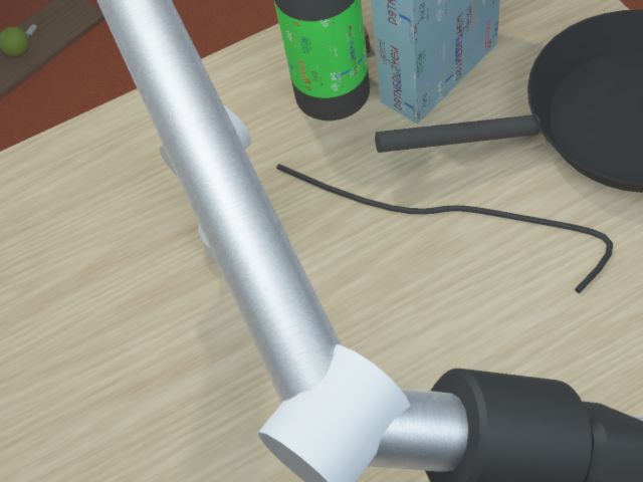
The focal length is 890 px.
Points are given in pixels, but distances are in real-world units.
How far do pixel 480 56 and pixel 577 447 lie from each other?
0.629 m

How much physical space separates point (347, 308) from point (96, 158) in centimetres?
35.6

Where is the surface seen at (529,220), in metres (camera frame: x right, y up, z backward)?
(0.213, 0.021, -0.908)

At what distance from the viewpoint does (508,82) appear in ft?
3.321

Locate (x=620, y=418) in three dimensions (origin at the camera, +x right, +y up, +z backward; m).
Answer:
(0.177, -0.105, -0.528)

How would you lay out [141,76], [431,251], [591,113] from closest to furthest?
[141,76], [431,251], [591,113]

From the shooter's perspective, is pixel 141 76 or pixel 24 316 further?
pixel 24 316

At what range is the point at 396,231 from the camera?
92.6 cm

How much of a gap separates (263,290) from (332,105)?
0.538m

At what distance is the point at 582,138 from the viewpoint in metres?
0.955

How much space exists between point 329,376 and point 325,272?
44.4cm

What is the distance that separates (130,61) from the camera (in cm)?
55.0

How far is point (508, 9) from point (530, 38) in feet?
0.178

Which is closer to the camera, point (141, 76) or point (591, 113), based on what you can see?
point (141, 76)

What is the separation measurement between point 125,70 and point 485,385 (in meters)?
1.780

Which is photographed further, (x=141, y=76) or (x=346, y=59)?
(x=346, y=59)

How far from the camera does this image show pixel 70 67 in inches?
84.14

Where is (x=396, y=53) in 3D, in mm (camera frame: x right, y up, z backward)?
(78, 195, -923)

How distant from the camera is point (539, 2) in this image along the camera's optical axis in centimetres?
107.2

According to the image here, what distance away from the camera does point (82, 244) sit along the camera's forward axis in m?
0.963

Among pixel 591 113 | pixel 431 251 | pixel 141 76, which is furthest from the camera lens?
pixel 591 113

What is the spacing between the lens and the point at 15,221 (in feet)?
3.249

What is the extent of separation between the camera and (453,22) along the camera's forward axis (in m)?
0.929
